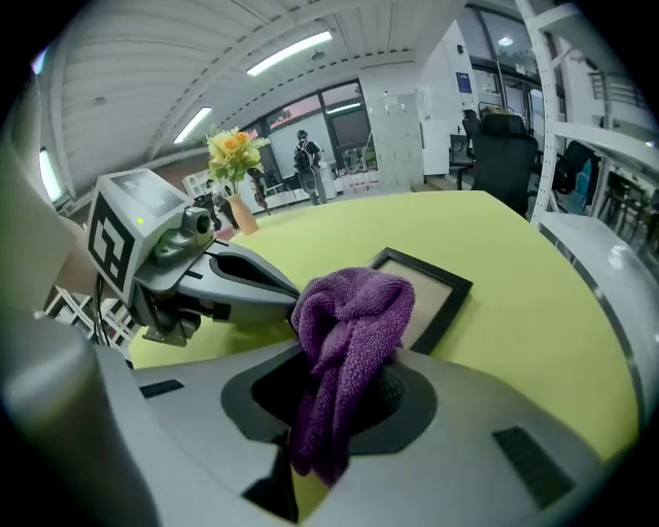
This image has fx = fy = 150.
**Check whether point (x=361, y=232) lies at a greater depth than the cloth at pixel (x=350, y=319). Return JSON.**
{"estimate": true}

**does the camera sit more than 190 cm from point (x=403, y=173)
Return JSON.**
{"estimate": true}

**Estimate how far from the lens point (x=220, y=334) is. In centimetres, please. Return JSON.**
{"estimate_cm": 17.2}

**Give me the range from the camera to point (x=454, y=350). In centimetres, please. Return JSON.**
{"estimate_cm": 9.9}

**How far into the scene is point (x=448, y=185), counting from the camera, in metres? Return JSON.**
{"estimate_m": 2.060}

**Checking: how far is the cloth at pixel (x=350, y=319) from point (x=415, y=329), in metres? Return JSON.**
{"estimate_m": 0.077}

